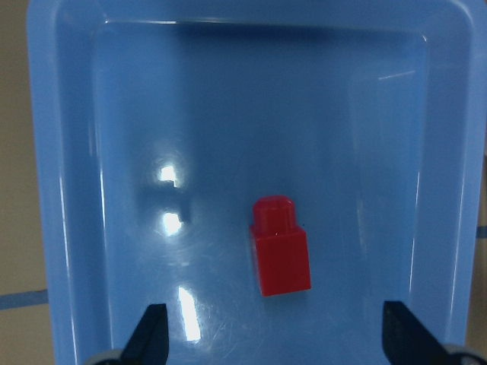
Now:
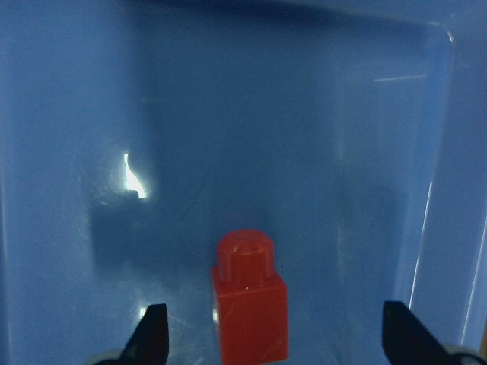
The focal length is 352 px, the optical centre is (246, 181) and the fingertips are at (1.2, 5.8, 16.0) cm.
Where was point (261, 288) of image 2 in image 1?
[286, 234]
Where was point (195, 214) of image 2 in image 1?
[234, 186]
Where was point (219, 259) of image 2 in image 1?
[254, 216]
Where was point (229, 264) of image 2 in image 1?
[261, 217]
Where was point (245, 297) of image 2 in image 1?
[274, 240]
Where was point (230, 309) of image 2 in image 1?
[264, 249]
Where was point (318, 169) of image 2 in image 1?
[330, 152]
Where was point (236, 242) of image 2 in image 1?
[265, 202]
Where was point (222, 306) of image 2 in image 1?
[258, 247]
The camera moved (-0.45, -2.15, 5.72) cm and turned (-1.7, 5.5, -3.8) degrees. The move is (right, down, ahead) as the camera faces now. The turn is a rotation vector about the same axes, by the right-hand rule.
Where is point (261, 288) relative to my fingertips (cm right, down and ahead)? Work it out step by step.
Match in image 1: (286, 234)
Lens distortion: small
Corrected for the turn = (286, 234) rotated by (1.7, -5.5, 3.8) degrees = (249, 224)
Parallax in y = 224 - 288 = -64 px
Pixels from centre = 224 - 181 = 43 px
Depth = (focal length * move down - pixels from centre * move ahead) / parallax = (352 * (-2.15) - 43 * 5.72) / (-64) = (-756.8 - 245.96) / (-64) = -1002.76 / (-64) = 15.7 cm
Right of the camera = (x - centre x) * depth / focal length = (261 - 246) * 15.7 / 352 = 0.7 cm
Down from the camera = (y - centre y) * depth / focal length = (288 - 181) * 15.7 / 352 = 4.8 cm
From the fingertips = (right, down, depth) - fingertips = (0.7, 4.8, 15.7) - (1.2, 5.8, 16.0) = (-0.5, -1.0, -0.3) cm
Would the fingertips close on that exact spot? maybe
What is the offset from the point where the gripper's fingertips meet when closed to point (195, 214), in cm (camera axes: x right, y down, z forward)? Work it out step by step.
Match in image 1: (234, 186)
Lens distortion: small
Corrected for the turn = (234, 186) rotated by (1.7, -5.5, 3.8) degrees = (200, 174)
Parallax in y = 174 - 214 = -40 px
Pixels from centre = 174 - 181 = -7 px
Depth = (focal length * move down - pixels from centre * move ahead) / parallax = (352 * (-2.15) - (-7) * 5.72) / (-40) = (-756.8 - (-40.04)) / (-40) = -716.76 / (-40) = 17.9 cm
Right of the camera = (x - centre x) * depth / focal length = (195 - 246) * 17.9 / 352 = -2.6 cm
Down from the camera = (y - centre y) * depth / focal length = (214 - 181) * 17.9 / 352 = 1.7 cm
From the fingertips = (right, down, depth) - fingertips = (-2.6, 1.7, 17.9) - (1.2, 5.8, 16.0) = (-3.8, -4.1, 1.9) cm
Would the fingertips close on that exact spot? no
